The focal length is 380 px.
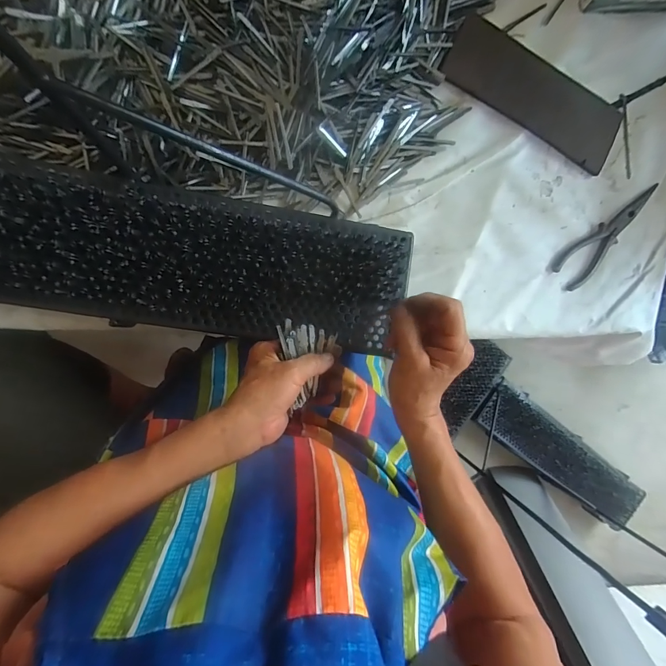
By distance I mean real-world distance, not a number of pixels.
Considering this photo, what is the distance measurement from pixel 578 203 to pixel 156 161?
0.547 metres

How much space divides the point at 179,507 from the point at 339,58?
0.478m

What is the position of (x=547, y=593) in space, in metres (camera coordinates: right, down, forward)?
(0.498, 0.605, 0.861)

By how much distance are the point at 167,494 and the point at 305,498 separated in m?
0.110

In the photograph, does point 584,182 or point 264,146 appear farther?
point 584,182

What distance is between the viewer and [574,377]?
1.154m

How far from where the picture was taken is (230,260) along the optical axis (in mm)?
384

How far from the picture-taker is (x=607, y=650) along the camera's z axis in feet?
2.529

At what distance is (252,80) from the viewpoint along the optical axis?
0.432m

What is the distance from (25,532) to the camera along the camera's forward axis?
10.48 inches

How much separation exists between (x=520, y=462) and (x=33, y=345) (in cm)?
115.6

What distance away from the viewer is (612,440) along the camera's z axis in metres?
1.220

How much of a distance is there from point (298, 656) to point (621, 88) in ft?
2.407

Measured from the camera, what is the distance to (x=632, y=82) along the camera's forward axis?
53.0cm

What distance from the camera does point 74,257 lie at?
0.360 metres

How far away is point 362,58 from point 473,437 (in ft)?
3.035

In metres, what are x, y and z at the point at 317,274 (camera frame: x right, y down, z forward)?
(-0.016, -0.063, 0.407)

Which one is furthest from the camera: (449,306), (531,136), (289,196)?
(531,136)

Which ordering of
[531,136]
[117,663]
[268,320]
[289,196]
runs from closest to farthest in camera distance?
[117,663], [268,320], [289,196], [531,136]

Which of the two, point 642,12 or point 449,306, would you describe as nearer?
point 449,306

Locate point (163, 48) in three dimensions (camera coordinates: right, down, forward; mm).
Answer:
(-184, -309, 414)

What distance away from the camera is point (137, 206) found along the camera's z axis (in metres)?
0.371

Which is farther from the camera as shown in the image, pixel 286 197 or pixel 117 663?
pixel 286 197
